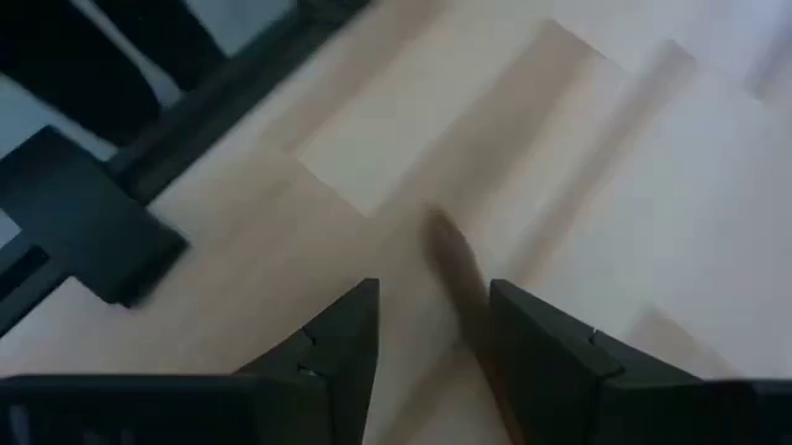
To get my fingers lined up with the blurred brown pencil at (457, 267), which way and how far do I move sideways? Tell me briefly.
0.3 inches right, roughly.
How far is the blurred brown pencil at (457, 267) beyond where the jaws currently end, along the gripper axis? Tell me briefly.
Approximately 0.7 inches.
